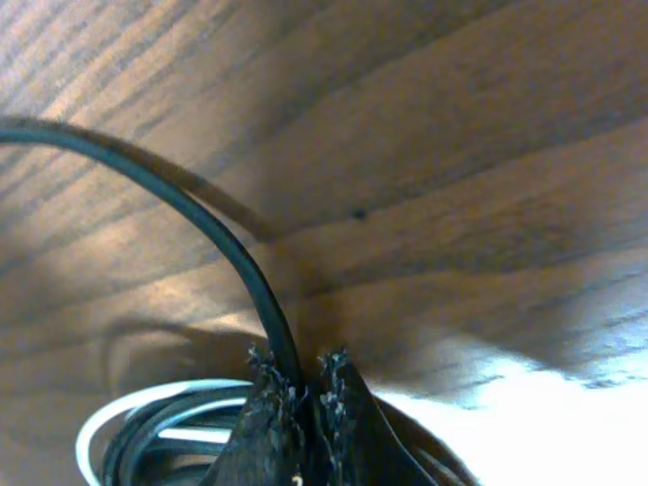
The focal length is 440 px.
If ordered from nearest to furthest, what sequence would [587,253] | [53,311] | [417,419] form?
1. [587,253]
2. [417,419]
3. [53,311]

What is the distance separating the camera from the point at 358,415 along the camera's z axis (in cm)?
7.5

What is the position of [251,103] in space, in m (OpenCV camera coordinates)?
(-0.015, -0.030, 0.092)

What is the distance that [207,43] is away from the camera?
0.301ft

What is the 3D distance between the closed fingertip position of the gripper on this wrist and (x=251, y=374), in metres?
0.02

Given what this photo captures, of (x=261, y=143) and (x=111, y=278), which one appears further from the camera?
(x=111, y=278)

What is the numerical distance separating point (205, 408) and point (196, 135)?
0.232 ft

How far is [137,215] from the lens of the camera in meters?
0.11

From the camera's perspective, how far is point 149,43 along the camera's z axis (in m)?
0.10

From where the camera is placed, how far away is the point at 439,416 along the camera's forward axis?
9.9 cm

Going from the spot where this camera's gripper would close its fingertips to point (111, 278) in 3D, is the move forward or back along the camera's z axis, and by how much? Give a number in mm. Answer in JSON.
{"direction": "forward", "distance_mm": 26}

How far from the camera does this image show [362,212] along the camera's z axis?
0.09 meters

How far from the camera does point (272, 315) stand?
10.2 cm

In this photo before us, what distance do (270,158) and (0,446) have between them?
0.556ft

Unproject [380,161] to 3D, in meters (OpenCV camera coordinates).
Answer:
(0.011, -0.016, 0.087)

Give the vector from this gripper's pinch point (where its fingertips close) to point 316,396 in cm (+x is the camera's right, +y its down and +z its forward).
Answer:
(0.4, 0.1, 0.8)

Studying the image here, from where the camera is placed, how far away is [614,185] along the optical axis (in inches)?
2.99

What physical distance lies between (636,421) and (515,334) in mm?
27

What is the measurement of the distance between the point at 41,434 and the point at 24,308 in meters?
0.05

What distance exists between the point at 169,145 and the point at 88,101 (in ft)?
0.09

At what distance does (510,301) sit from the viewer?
0.09 m

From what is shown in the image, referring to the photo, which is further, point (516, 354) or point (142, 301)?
point (142, 301)

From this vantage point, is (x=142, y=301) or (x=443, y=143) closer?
(x=443, y=143)

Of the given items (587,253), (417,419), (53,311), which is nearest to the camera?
(587,253)

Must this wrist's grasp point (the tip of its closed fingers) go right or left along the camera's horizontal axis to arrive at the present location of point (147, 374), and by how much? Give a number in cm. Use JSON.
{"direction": "left", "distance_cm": 4.6}

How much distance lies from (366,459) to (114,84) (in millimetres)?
98

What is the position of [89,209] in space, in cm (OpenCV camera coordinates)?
(-6.4, -0.9, 11.6)
